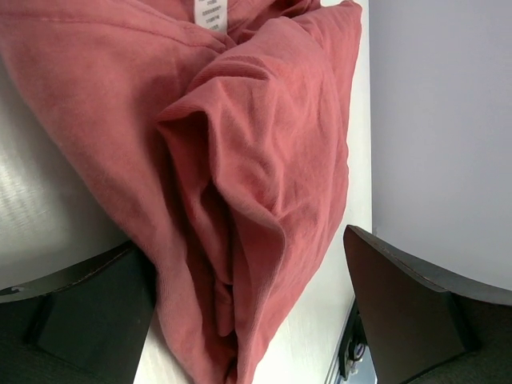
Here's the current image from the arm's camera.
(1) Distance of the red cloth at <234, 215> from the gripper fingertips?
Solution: 1.5 cm.
